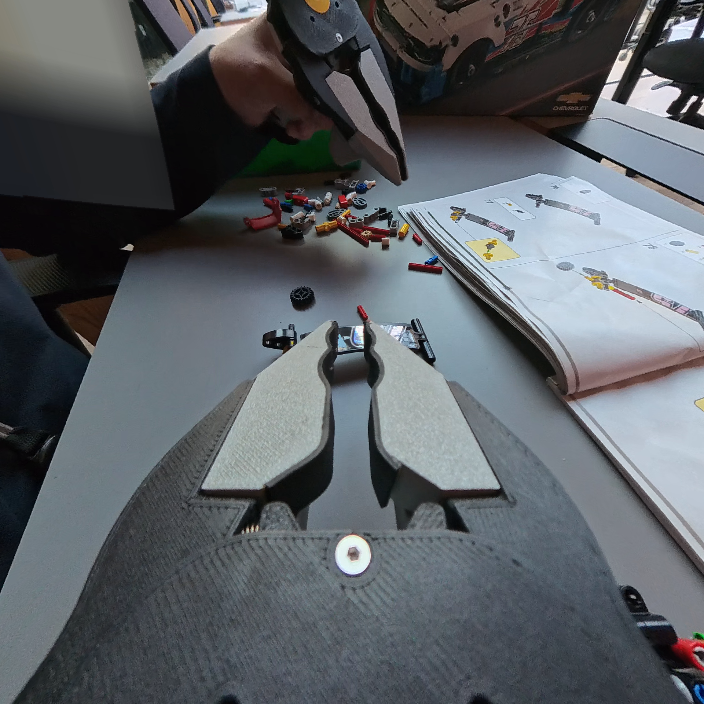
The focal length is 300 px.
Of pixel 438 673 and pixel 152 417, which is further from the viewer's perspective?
pixel 152 417

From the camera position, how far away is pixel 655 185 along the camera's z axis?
33.3 cm

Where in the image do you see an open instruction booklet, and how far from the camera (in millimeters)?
(552, 266), 242 millimeters

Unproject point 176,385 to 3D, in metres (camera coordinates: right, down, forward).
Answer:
(-0.132, 0.025, 0.221)

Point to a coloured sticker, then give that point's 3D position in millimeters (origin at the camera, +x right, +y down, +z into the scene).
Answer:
(348, 339), at (-2, -9, 206)

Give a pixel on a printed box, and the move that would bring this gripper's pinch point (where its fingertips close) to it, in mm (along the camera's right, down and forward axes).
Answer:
(495,57), offset (220, -436, 299)

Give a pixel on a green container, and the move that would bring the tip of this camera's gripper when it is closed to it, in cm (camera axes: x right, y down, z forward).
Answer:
(297, 156), offset (-7.6, -25.8, 25.7)

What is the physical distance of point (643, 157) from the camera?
37.0cm

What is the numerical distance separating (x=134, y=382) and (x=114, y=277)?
18.6 centimetres

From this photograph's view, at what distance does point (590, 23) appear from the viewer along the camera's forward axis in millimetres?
397

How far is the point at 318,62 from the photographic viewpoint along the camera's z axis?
0.225 m

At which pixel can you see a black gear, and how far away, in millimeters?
[302,296], 258 millimeters

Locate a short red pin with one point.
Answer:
[362, 312]

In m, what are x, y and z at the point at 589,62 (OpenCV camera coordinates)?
(0.339, -0.414, 0.423)

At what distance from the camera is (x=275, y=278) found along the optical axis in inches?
11.37

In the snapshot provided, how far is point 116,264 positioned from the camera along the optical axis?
1.149 feet

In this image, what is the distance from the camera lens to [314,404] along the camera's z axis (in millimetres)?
86

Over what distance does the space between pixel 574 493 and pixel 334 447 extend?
0.429 feet

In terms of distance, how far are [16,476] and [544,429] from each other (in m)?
0.328

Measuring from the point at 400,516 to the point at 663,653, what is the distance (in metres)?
0.102

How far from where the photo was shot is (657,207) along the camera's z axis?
301mm

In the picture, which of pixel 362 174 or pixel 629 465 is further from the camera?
pixel 362 174

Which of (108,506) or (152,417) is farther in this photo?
(152,417)
